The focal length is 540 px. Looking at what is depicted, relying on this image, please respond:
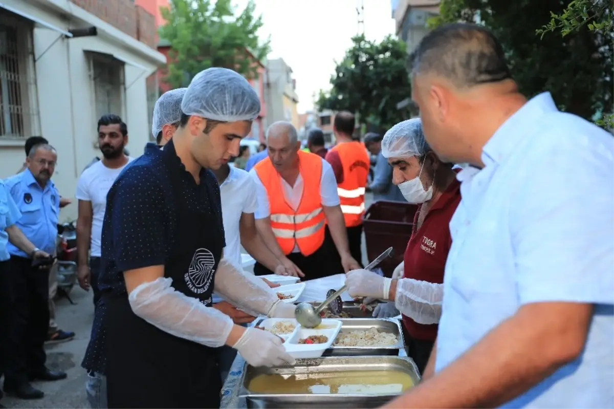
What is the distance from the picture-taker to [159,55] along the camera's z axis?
488 inches

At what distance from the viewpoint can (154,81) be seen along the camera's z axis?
14.3 m

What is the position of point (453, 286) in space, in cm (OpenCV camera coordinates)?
(26, 15, 94)

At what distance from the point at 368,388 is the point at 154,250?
86cm

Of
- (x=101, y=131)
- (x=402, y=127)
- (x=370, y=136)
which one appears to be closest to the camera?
(x=402, y=127)

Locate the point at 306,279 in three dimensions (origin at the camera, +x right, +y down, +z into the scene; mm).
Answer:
(-6, 546, 3920)

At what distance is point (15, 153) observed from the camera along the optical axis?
22.0 ft

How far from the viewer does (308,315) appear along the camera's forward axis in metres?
2.26

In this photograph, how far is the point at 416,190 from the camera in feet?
7.41

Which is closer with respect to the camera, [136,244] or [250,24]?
[136,244]

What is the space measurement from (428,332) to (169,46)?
68.7ft

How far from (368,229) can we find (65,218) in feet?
19.0

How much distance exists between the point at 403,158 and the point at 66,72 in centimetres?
741

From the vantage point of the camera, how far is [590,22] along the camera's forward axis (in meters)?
3.07

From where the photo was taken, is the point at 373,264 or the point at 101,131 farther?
the point at 101,131

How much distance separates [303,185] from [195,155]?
2.09 metres

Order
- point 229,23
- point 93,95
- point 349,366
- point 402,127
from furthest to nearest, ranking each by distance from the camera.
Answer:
point 229,23 > point 93,95 > point 402,127 > point 349,366

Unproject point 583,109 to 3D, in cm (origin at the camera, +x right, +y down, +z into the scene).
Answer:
(252, -86, 489)

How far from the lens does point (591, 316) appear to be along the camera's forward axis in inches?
30.2

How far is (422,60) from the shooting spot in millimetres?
997

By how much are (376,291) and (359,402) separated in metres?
0.71

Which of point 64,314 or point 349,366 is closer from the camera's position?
point 349,366

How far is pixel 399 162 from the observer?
2.34m
